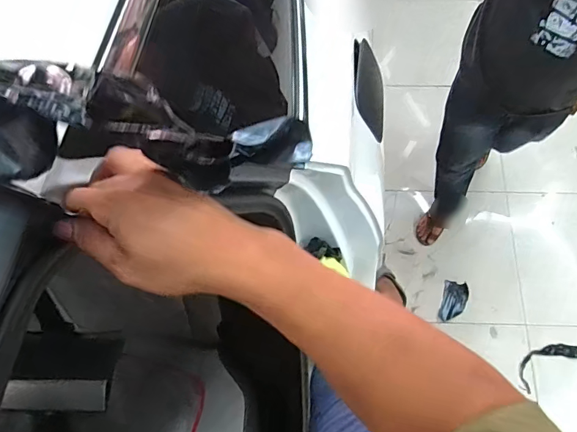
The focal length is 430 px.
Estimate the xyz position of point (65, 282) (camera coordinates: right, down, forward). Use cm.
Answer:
(-52.3, 15.7, 106.9)

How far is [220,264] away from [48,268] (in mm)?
131

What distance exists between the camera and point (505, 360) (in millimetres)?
1675

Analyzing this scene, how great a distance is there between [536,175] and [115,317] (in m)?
2.01

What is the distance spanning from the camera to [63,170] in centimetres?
32.6

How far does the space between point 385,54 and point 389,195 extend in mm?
779

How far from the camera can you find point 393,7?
6.959 ft

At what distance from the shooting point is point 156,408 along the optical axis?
3.425 ft

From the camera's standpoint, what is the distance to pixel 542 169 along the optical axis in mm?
2095

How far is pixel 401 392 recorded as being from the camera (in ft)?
0.91

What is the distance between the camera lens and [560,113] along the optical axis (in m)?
1.18

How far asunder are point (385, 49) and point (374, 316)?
86.15 inches

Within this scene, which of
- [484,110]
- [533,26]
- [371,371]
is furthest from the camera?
[484,110]

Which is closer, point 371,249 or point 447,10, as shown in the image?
point 371,249

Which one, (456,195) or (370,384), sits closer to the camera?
(370,384)

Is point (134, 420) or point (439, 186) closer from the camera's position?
point (134, 420)

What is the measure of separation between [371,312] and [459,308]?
1660 mm

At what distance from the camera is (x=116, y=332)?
1.11 metres

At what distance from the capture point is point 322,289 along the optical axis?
290 mm

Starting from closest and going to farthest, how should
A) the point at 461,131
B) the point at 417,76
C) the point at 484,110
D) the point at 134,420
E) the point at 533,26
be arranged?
the point at 533,26 < the point at 134,420 < the point at 484,110 < the point at 461,131 < the point at 417,76

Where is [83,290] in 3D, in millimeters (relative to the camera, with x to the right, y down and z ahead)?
(-489, 180, 1085)

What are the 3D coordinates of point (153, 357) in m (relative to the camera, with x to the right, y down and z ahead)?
(-0.326, 0.345, 1.085)

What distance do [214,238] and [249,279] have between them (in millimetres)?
35
